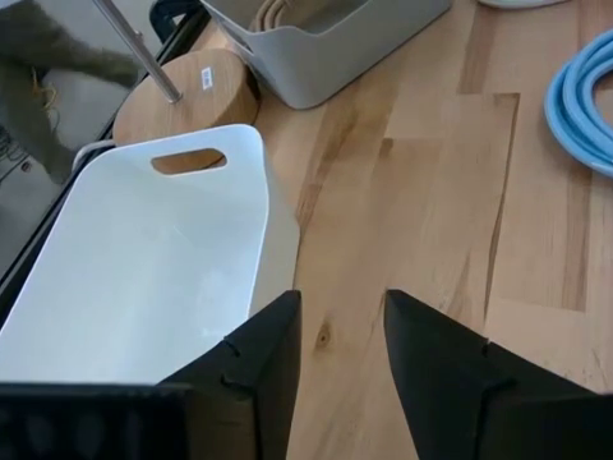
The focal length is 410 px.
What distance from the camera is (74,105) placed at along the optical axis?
2.625 m

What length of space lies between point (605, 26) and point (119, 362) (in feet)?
1.348

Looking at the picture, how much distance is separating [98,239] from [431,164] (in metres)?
0.231

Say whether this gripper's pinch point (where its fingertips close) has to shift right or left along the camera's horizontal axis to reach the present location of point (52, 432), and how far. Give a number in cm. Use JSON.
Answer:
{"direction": "left", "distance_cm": 3.0}

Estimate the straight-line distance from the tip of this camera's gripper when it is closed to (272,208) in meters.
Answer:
0.135

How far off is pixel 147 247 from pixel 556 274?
0.270 metres

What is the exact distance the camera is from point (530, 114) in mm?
277

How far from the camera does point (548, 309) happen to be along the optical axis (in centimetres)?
21.1

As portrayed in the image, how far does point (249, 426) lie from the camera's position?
6.1 centimetres

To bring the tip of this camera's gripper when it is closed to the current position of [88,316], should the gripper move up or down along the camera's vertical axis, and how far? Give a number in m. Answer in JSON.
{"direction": "down", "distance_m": 0.036}

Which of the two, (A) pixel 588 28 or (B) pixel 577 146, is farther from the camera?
(A) pixel 588 28

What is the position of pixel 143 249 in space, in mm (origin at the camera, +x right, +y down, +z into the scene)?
(-123, 15, 310)

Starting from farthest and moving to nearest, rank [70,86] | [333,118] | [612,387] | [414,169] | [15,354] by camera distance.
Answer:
[70,86] → [333,118] → [414,169] → [15,354] → [612,387]

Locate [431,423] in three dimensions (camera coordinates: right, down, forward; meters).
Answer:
(0.023, 0.036, 0.077)

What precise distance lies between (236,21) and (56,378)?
30.6 cm

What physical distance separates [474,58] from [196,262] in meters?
0.264

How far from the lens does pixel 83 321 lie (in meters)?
0.261

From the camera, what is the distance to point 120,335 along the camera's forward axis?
28.2cm

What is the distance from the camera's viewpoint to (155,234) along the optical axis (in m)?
0.318

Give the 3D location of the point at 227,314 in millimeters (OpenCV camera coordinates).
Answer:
(-52, 56, 273)

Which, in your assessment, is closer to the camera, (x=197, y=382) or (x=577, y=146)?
(x=197, y=382)

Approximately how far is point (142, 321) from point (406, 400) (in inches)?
9.72

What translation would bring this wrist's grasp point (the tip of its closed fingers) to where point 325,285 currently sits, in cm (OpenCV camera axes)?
(0.3, 1.5, 15.2)

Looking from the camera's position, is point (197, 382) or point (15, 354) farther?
point (15, 354)

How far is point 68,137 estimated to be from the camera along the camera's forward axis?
244.1 cm

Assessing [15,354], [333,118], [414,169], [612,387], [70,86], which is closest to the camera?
[612,387]

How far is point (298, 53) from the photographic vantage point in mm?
315
